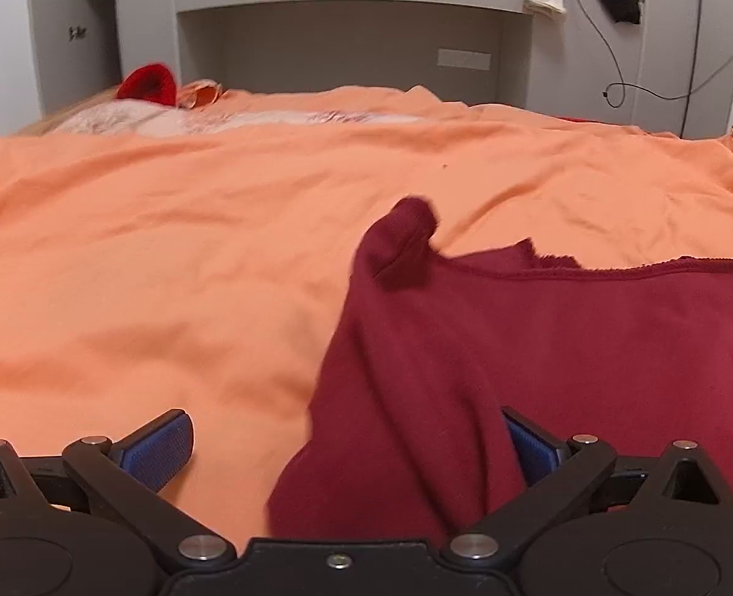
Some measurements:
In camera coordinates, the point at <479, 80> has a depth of 2.0m.
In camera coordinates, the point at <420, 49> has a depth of 2.0m.
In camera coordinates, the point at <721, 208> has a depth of 0.4m.
